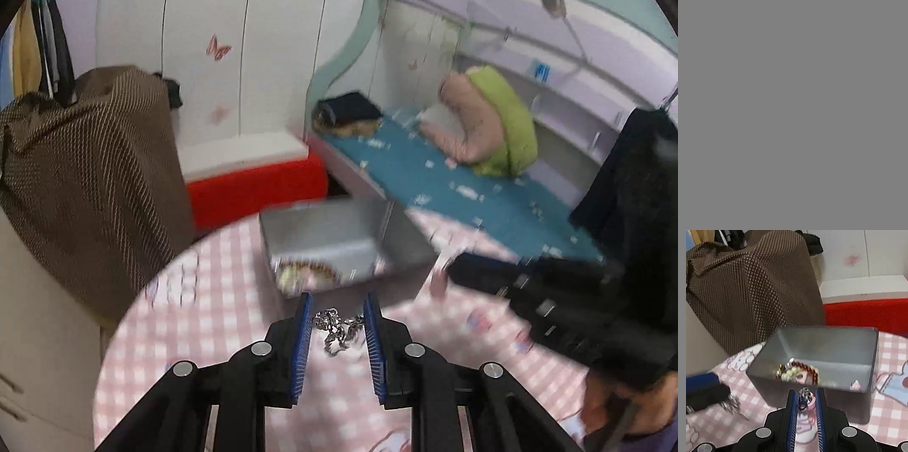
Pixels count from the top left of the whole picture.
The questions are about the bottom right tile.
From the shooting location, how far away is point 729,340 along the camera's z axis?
1.016 metres

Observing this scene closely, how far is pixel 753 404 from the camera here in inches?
10.50

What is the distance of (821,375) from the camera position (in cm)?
27.4

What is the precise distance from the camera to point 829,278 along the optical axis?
141.7 cm

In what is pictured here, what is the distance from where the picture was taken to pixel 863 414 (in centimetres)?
18.3

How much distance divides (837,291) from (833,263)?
0.278 metres

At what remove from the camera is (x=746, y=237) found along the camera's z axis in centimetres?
120.8

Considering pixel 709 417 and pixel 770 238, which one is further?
pixel 770 238

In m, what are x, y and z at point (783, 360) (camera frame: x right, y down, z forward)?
(-0.022, 0.030, 0.295)

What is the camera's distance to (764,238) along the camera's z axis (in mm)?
778

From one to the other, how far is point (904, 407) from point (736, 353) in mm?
994

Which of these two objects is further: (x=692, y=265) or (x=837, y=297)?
(x=837, y=297)

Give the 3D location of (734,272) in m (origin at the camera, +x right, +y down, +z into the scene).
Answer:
(-0.248, -0.275, 0.698)

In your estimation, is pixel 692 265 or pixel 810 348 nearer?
pixel 810 348

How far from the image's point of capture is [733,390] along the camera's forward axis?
0.986 ft

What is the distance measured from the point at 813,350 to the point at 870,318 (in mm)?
978

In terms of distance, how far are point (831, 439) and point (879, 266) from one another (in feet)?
4.762
